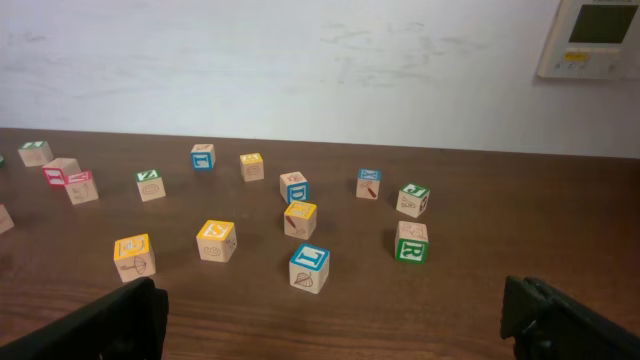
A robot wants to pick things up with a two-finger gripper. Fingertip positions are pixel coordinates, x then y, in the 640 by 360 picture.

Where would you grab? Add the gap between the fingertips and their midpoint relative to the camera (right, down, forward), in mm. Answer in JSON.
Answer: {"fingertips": [[280, 220], [322, 231]], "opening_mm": 53, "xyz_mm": [-19, 56, 387]}

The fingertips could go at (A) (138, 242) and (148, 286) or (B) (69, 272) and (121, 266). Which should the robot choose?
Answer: A

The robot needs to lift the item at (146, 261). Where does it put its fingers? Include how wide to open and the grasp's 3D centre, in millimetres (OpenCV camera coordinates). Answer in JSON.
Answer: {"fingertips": [[109, 272], [166, 256]], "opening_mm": 53, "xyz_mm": [-180, 87, 326]}

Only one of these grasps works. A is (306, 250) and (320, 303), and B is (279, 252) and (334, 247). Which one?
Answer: A

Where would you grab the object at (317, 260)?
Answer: [[286, 266], [335, 283]]

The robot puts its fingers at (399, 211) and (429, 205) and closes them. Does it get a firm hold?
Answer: Yes

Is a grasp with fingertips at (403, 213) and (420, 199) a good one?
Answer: Yes

